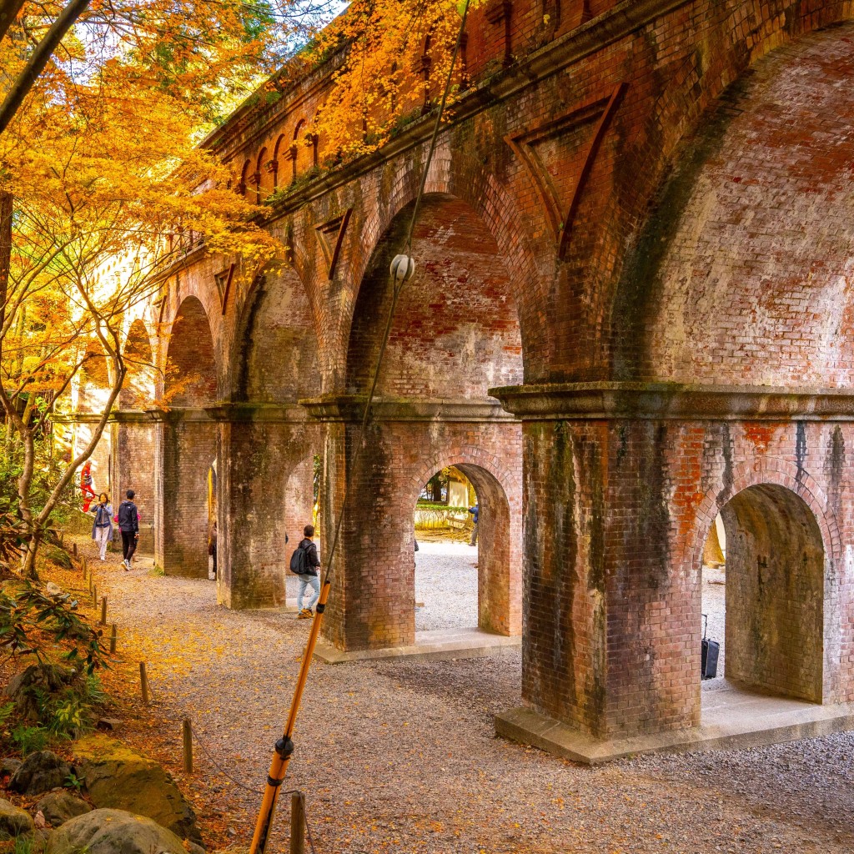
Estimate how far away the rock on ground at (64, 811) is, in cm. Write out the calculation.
Endpoints: (46, 822), (87, 803)
True span ≈ 28.8 cm
Span in the image = sqrt((87 - 46)^2 + (822 - 803)^2) = 45 px
Focal length ≈ 900 px
Distance = focal length * true span / span in the image = 900 * 28.8 / 45 = 576.0 cm
